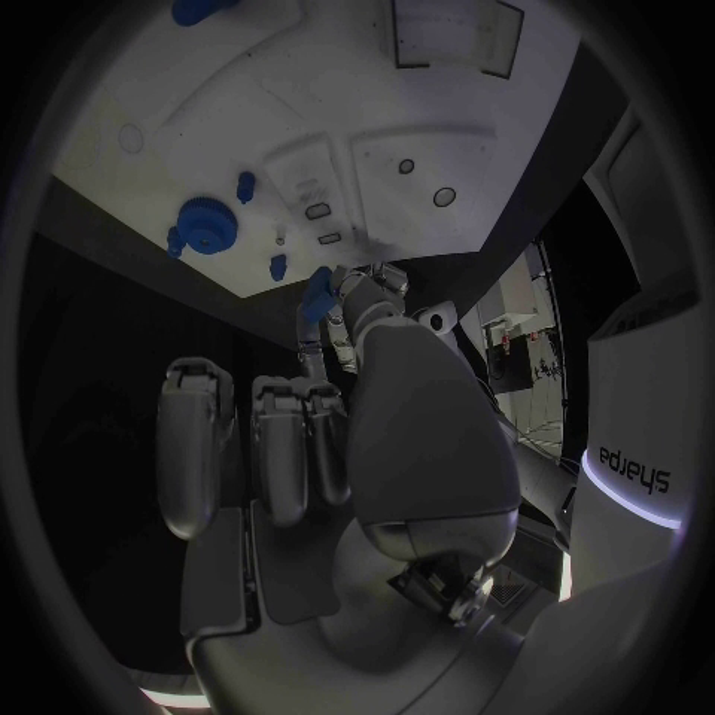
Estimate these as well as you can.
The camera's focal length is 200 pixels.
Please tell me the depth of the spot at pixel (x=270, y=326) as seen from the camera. 50 centimeters.
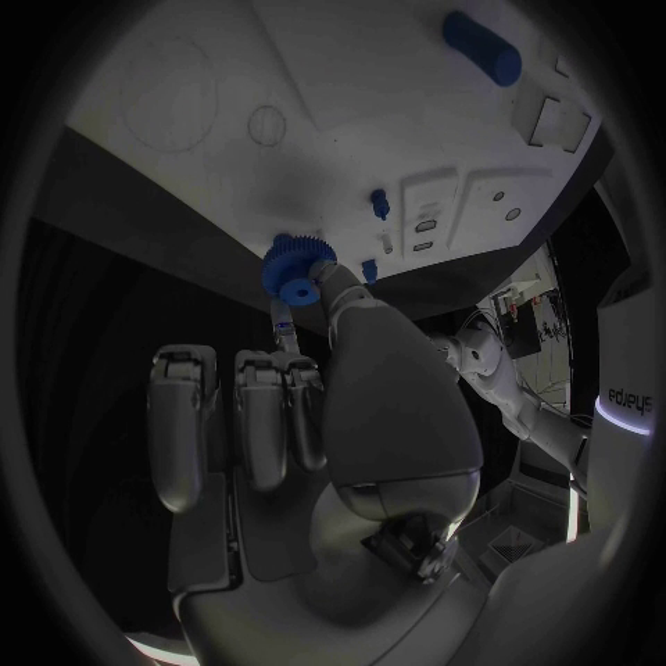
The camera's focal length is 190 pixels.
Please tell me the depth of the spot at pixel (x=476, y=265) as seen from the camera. 29 centimeters.
